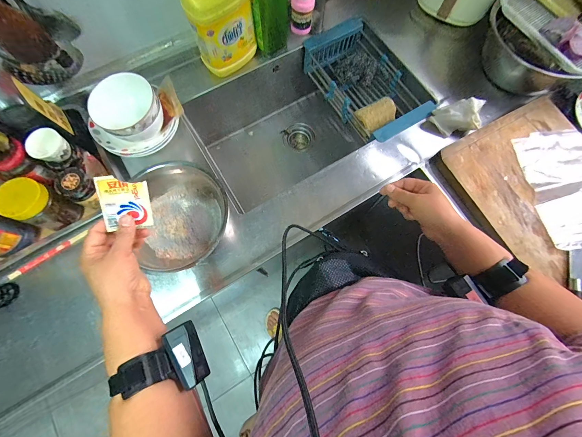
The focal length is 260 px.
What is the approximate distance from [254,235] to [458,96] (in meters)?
0.786

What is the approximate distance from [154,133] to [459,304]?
668mm

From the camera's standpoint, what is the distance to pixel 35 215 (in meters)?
0.534

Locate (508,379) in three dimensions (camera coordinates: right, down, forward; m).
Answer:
(0.140, 0.104, 0.166)

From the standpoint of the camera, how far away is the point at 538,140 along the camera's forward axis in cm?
63.4

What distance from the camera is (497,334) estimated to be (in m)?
0.204

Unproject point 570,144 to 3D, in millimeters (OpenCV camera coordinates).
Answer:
(694, -184, 631)

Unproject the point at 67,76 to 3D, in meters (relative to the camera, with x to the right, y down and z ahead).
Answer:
(-0.467, -0.299, 0.568)

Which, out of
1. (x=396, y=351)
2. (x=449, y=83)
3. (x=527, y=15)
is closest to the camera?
(x=396, y=351)

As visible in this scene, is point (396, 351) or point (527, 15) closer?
point (396, 351)

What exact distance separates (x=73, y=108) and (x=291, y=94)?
1.948ft

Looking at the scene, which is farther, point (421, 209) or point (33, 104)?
point (33, 104)

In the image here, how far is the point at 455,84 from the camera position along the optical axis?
831 mm

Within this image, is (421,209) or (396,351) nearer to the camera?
(396,351)

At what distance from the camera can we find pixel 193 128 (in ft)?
2.637

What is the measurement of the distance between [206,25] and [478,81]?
0.778 metres

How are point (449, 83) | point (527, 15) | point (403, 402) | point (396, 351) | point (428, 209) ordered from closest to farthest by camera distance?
point (403, 402)
point (396, 351)
point (428, 209)
point (527, 15)
point (449, 83)

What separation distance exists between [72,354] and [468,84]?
1.265 metres

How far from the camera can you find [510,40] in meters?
0.695

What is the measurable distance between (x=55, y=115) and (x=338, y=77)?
0.711 metres

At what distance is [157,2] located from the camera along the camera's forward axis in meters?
0.628

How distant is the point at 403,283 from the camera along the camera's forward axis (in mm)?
378

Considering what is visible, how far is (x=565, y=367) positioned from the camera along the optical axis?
16.6 cm
